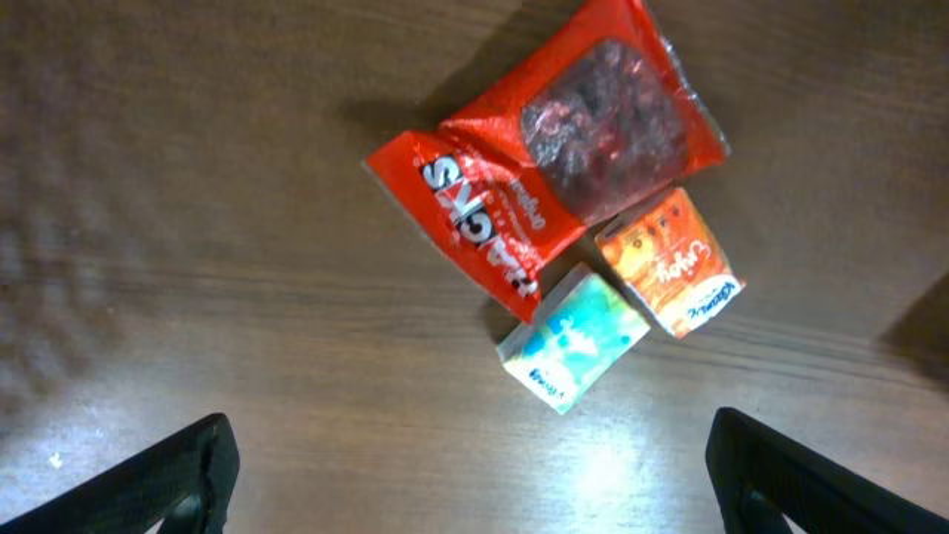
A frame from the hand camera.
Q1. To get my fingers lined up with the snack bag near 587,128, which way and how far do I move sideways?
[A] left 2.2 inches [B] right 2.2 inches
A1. [B]

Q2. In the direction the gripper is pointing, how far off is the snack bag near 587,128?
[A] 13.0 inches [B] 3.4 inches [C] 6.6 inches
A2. [C]

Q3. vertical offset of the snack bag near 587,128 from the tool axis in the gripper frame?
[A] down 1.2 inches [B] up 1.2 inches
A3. [B]

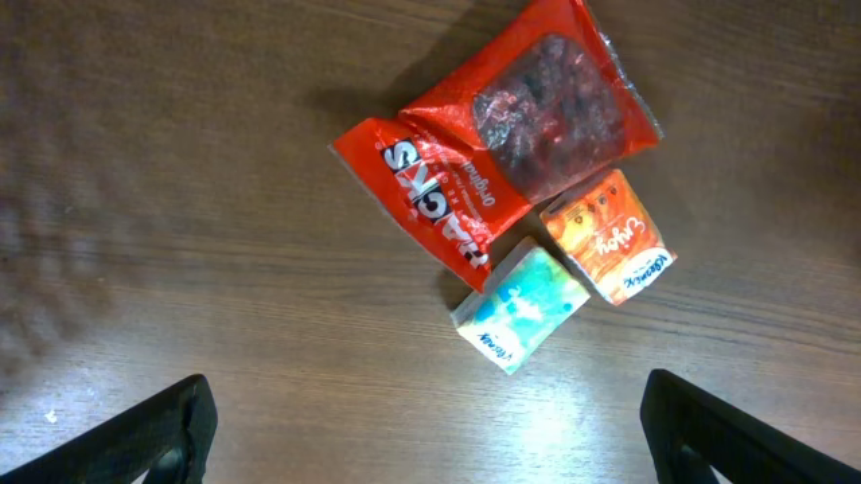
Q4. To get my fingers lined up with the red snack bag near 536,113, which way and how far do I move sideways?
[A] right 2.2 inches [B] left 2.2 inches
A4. [A]

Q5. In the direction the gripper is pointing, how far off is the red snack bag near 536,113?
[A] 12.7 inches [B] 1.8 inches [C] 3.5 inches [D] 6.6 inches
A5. [D]

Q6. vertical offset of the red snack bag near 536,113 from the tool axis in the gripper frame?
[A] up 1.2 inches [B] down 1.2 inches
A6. [A]

